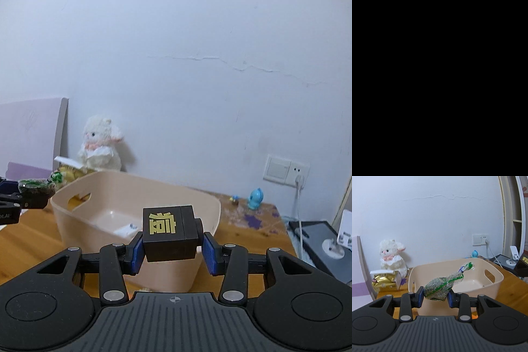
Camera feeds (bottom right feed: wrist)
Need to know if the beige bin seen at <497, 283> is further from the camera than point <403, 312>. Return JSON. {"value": true}
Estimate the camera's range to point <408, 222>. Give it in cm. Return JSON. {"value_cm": 56.9}
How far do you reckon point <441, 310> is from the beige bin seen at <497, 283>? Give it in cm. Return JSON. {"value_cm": 17.9}
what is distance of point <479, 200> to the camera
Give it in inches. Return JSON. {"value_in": 25.0}
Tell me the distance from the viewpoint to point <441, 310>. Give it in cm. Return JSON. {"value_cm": 25.8}
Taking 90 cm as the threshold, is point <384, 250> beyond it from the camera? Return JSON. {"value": false}
